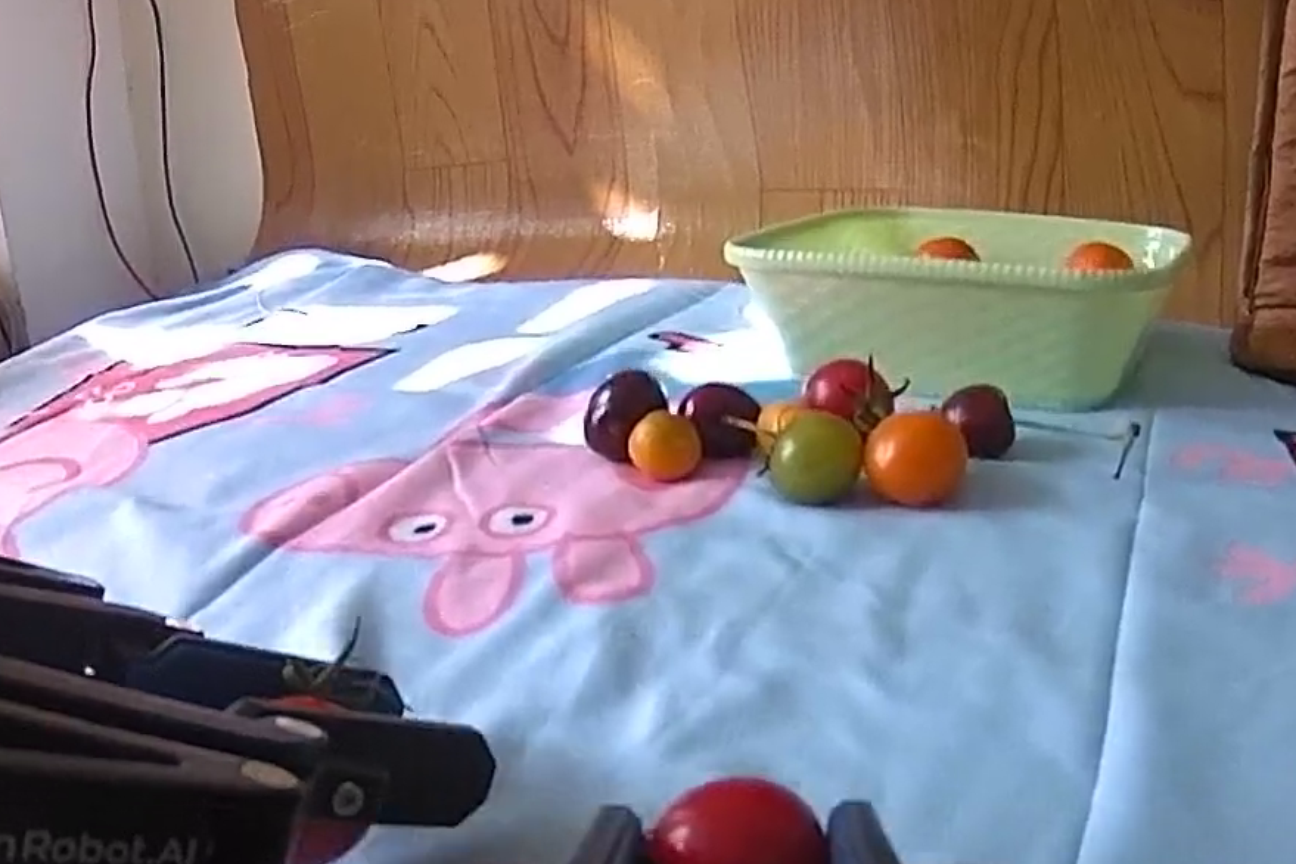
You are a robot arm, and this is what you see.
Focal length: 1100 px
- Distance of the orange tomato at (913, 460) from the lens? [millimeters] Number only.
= 306
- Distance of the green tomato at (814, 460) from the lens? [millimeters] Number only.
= 313
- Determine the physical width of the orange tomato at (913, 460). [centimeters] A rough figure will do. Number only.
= 3
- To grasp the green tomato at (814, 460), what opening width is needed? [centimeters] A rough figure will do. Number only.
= 3
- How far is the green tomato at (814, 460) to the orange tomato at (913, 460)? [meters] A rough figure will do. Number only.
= 0.03
